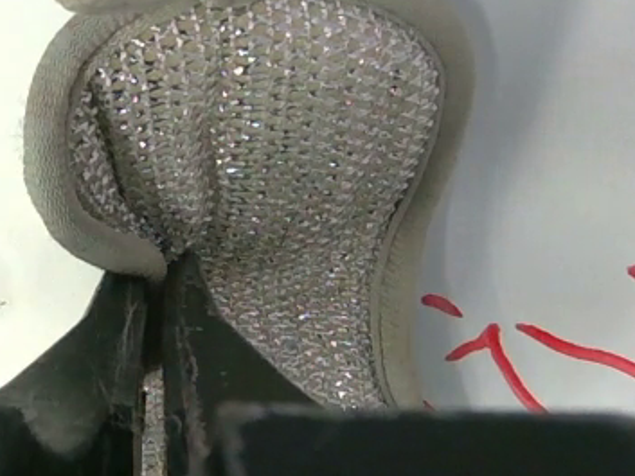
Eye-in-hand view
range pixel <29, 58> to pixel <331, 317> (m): 0.077
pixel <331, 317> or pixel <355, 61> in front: pixel <355, 61>
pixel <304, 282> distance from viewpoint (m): 0.140
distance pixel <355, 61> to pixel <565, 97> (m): 0.059
